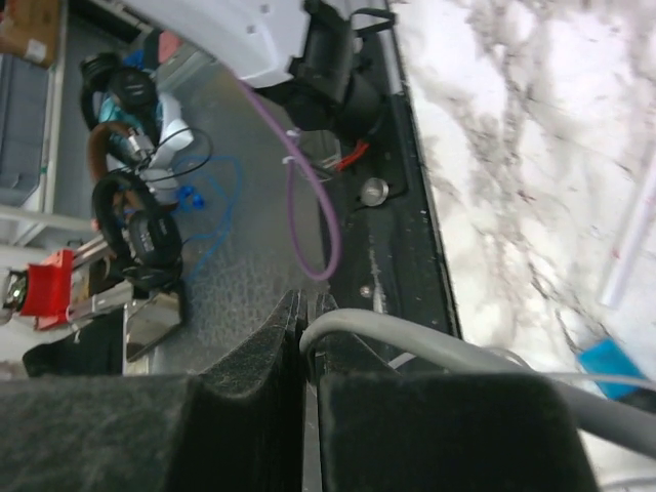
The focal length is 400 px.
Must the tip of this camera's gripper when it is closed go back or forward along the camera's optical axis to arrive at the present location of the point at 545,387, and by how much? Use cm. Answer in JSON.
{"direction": "back", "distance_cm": 11.6}

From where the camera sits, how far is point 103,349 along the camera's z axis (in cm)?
86.7

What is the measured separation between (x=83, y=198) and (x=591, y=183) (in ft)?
7.222

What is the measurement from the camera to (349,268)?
42.3 centimetres

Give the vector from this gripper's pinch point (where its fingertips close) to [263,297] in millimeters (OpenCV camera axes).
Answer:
(-78, 41, 350)

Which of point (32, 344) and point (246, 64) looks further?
point (32, 344)

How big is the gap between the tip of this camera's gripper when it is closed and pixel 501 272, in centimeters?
23.2

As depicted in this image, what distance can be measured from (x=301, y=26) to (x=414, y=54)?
160mm

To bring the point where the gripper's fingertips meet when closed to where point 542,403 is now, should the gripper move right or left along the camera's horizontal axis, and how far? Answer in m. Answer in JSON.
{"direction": "right", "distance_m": 0.023}

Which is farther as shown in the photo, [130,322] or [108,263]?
[108,263]

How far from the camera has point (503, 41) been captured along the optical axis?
1.166 feet

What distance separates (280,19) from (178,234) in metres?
0.398

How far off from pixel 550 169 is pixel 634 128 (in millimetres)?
59

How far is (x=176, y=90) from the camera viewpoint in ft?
2.356

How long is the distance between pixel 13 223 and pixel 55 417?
7.510 feet

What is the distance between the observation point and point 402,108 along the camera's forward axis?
0.412 metres

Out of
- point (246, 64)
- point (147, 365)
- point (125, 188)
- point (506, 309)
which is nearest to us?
point (246, 64)

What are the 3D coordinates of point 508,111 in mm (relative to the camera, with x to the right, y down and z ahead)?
(153, -119, 344)

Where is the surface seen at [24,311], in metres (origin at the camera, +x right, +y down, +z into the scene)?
(-0.609, 0.123, 0.787)

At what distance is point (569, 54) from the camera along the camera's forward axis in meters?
0.320

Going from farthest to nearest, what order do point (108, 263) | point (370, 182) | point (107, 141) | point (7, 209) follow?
1. point (7, 209)
2. point (108, 263)
3. point (107, 141)
4. point (370, 182)

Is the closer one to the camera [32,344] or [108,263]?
[108,263]

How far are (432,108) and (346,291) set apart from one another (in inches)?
7.95

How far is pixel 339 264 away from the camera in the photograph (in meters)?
0.430

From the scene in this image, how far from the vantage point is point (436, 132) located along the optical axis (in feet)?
1.264

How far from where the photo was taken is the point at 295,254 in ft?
1.558

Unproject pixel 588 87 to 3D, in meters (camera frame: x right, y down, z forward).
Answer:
(0.200, -0.125, 0.308)
